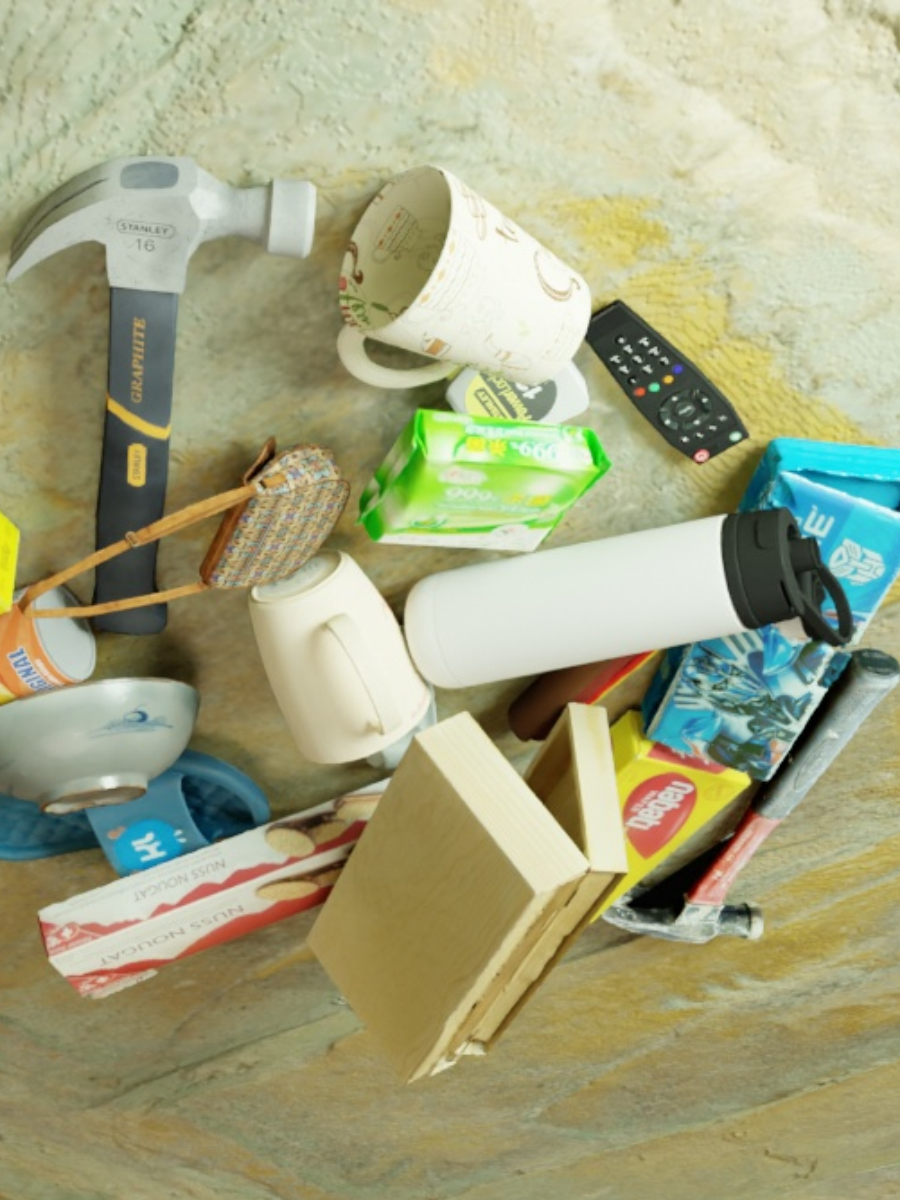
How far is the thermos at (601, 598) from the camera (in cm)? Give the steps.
Opposite edges: (403, 629), (835, 578)
Physical size across the view ≈ 24.4 cm
Size in the image = √((835 - 403)² + (629 - 578)²) = 435 px
Focal length ≈ 1650 px
Distance from the camera = focal length × physical size / size in the image = 1650 × 24.4 / 435 = 92.6 cm
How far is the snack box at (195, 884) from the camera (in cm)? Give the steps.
Opposite edges: (37, 918), (389, 782)
Physical size across the view ≈ 25.7 cm
Size in the image = √((389 - 37)² + (918 - 782)²) = 377 px
Distance from the camera = focal length × physical size / size in the image = 1650 × 25.7 / 377 = 112.5 cm
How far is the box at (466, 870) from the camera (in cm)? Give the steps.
Opposite edges: (601, 706), (355, 1014)
Physical size across the view ≈ 25.1 cm
Size in the image = √((601 - 355)² + (1014 - 706)²) = 394 px
Distance from the camera = focal length × physical size / size in the image = 1650 × 25.1 / 394 = 105.1 cm
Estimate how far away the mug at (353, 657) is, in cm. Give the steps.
Opposite edges: (295, 571), (390, 765)
Physical size across the view ≈ 12.3 cm
Size in the image = √((390 - 295)² + (765 - 571)²) = 216 px
Distance from the camera = focal length × physical size / size in the image = 1650 × 12.3 / 216 = 94.0 cm
